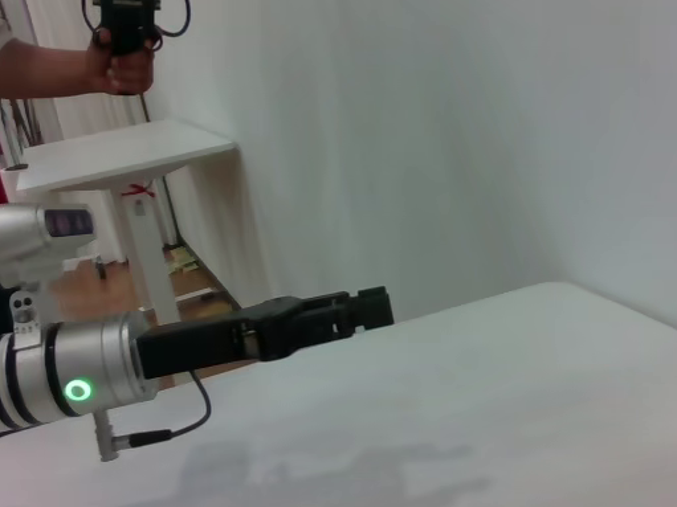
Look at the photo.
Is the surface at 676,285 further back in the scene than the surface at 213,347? Yes
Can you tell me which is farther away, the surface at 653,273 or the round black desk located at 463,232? Round black desk not visible
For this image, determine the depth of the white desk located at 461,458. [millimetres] 569 mm
